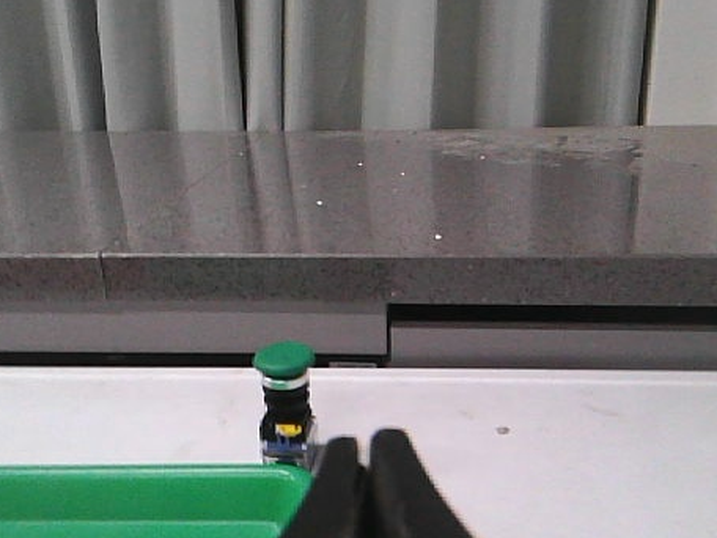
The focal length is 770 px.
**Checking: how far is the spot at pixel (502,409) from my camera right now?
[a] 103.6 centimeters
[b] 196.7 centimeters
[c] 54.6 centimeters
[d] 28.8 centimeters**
c

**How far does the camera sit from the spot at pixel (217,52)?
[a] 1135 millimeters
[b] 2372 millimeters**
a

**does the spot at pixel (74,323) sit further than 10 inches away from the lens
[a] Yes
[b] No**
a

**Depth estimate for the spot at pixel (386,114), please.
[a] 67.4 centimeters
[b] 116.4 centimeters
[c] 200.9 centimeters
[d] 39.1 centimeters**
b

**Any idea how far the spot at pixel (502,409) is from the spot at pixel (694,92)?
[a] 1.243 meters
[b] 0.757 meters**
b

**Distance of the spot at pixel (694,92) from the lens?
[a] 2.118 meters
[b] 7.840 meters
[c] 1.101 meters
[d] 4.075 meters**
c

